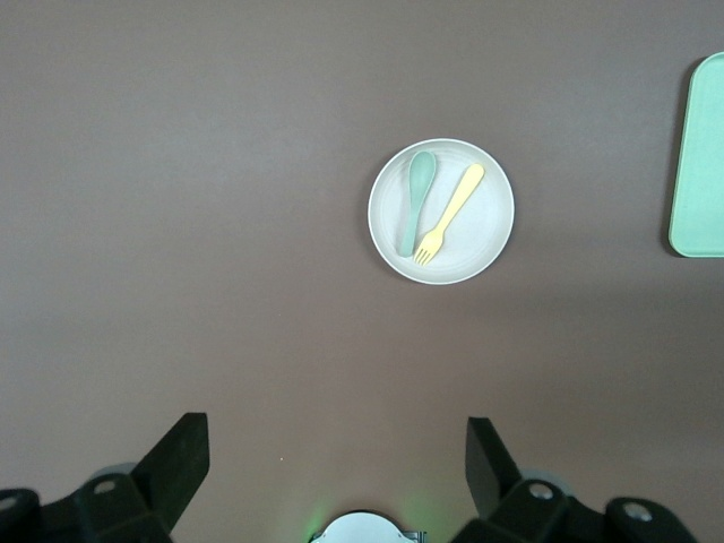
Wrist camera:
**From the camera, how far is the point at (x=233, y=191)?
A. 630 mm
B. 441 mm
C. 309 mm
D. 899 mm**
A

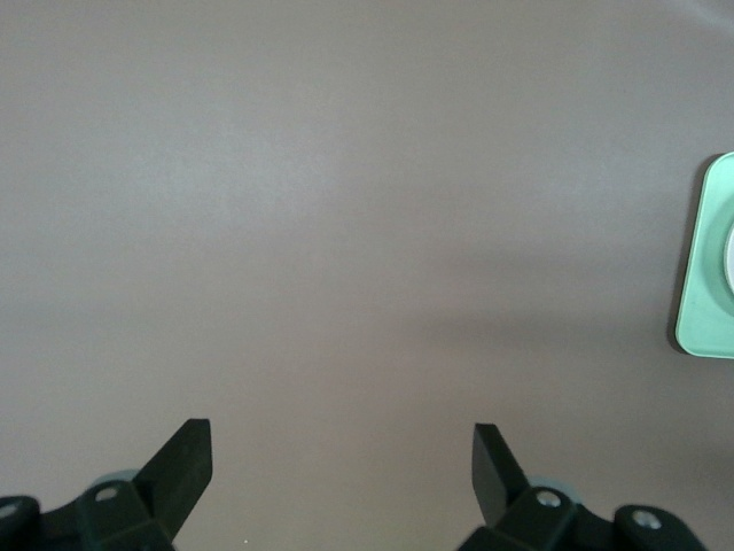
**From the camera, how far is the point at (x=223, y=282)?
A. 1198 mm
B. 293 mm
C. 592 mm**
C

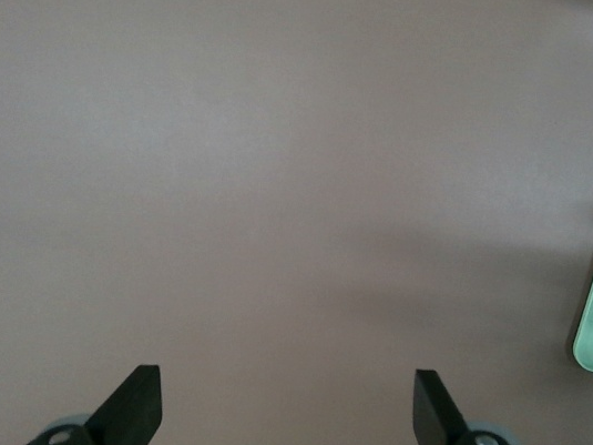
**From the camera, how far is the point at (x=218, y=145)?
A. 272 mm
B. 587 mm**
B

